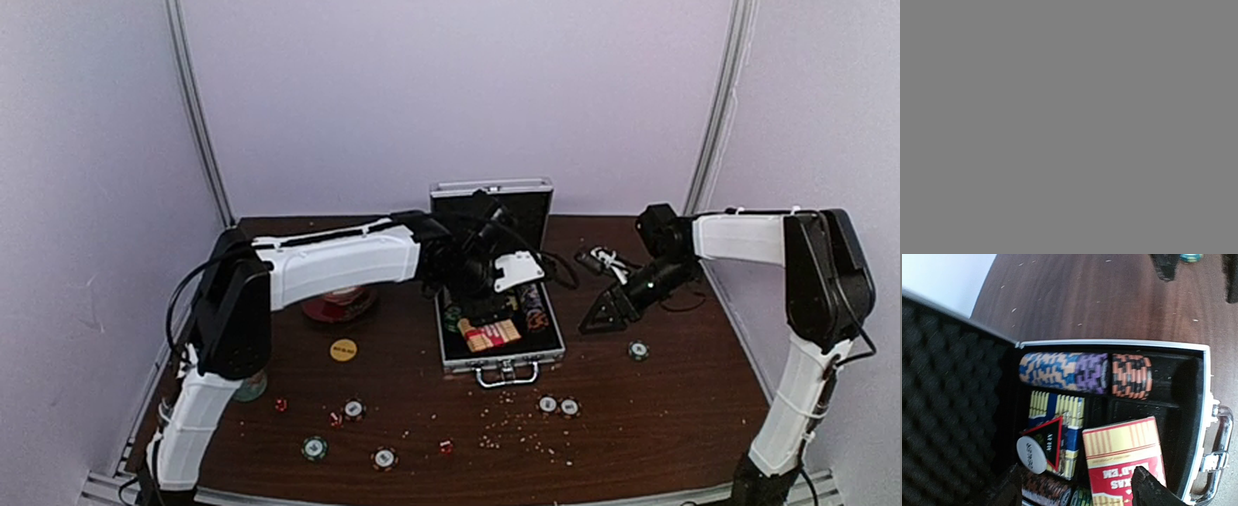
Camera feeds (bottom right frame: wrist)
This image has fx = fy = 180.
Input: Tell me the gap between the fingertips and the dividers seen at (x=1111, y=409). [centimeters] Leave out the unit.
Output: 8.8
